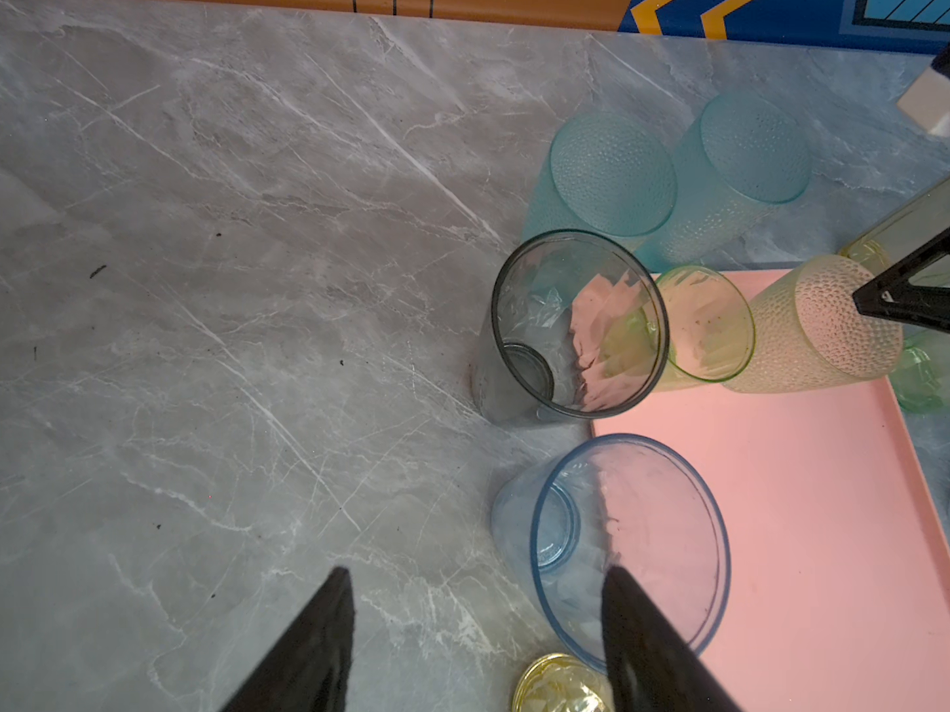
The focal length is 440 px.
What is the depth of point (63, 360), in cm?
27.9
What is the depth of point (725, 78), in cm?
46.0
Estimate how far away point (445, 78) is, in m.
0.395
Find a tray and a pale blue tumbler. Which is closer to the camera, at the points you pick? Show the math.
Tray: pixel (847, 652), depth ≈ 31.1 cm
Pale blue tumbler: pixel (607, 174), depth ≈ 25.3 cm
Compare the depths: 25.3 < 31.1
Closer: pale blue tumbler
